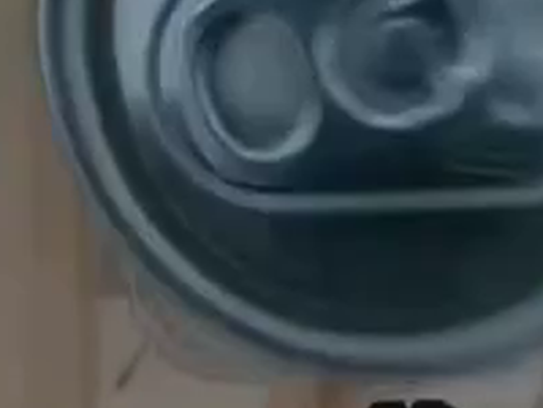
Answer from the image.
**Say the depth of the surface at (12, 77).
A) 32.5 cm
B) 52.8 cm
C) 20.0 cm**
C)

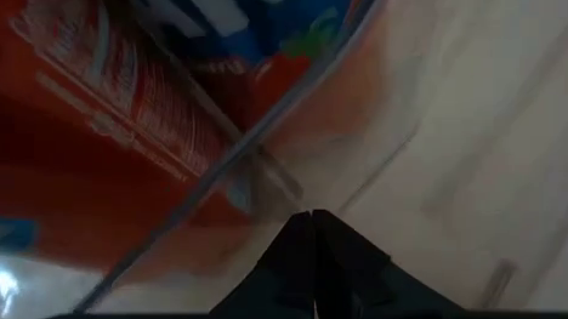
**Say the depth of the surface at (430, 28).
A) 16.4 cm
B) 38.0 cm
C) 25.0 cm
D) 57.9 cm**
A)

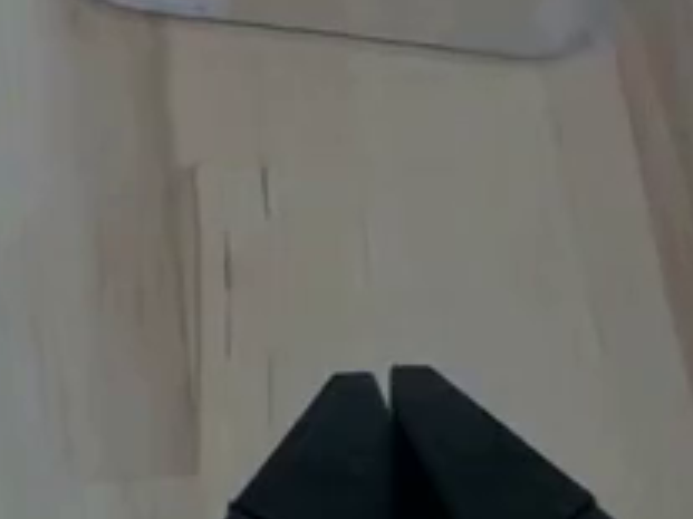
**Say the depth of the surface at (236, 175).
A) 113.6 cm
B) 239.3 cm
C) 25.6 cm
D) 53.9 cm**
C)

